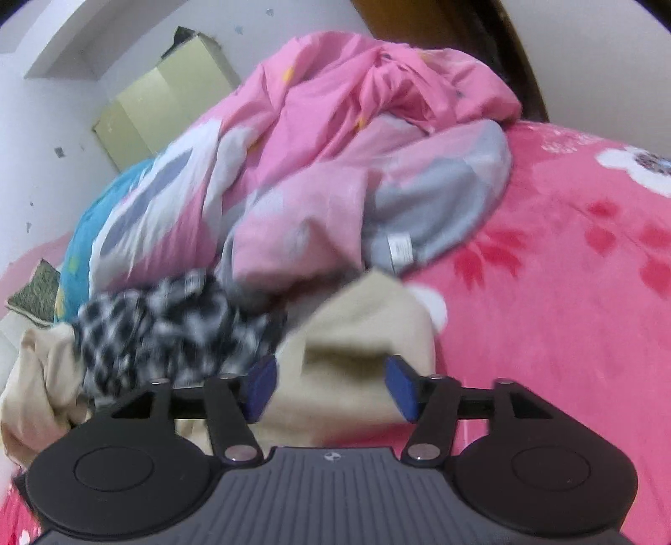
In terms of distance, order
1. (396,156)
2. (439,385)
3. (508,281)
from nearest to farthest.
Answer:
(439,385) < (508,281) < (396,156)

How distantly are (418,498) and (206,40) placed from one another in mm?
2384

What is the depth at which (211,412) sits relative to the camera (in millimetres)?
72

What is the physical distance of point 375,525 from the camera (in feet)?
0.134

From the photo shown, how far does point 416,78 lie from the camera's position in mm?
596

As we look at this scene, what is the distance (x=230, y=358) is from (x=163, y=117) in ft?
6.434

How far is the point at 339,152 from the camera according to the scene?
558 mm

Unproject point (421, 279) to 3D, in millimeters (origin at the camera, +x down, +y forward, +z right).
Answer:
(-10, 376, 106)

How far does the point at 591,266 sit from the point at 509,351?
5.49 inches

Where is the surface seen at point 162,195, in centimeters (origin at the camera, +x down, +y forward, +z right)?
(-16.3, 47.7, -30.4)

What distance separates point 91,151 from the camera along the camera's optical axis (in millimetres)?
1559

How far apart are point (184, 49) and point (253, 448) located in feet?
7.408

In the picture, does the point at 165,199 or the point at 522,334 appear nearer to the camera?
the point at 522,334

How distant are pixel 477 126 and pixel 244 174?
46.4 cm

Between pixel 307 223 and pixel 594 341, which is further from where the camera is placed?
pixel 307 223

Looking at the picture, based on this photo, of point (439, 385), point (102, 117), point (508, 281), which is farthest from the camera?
point (102, 117)

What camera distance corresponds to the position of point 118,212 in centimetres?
47.3

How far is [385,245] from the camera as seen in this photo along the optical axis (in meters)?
0.389

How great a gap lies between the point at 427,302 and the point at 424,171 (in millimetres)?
194

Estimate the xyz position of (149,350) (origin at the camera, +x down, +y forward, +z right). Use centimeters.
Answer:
(9.3, 39.6, -27.1)

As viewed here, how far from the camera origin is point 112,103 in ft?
4.827

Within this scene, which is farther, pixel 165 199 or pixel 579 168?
pixel 165 199

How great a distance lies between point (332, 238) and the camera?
1.206 feet
